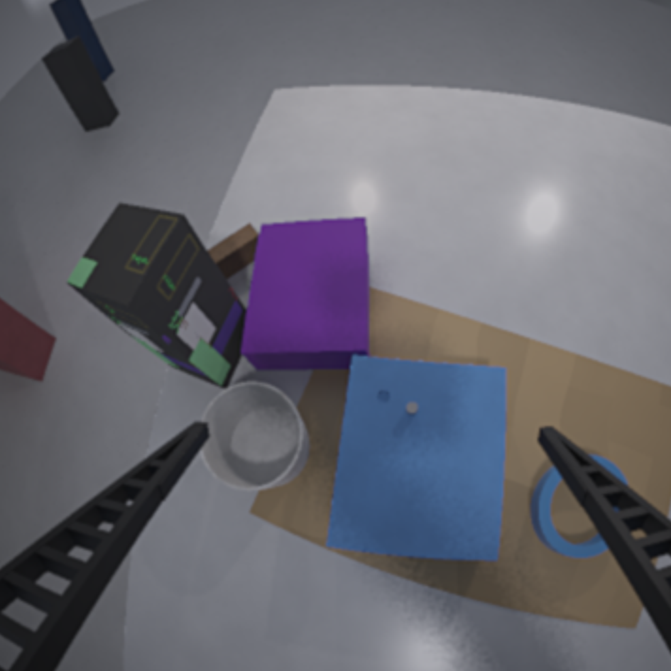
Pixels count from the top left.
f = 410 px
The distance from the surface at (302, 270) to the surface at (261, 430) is 0.166 metres.
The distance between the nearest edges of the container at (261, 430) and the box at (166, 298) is 0.030 metres.
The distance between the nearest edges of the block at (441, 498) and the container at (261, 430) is 0.031 metres.
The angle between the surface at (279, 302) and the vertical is 90°.
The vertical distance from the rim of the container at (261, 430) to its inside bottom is 0.057 metres.
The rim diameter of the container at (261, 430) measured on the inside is 0.091 metres.
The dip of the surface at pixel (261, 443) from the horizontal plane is 0°.
